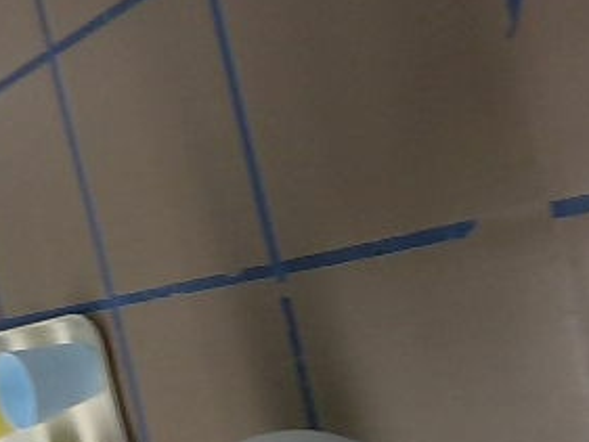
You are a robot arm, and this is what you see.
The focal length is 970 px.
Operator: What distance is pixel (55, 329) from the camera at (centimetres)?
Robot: 98.1 cm, roughly.
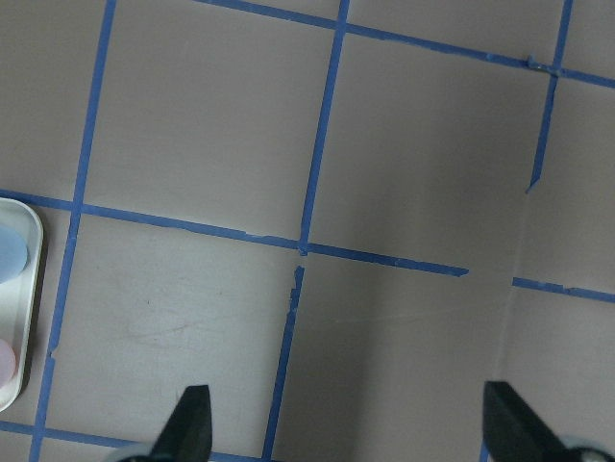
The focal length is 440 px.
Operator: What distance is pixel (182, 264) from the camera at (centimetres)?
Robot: 47.3 cm, roughly.
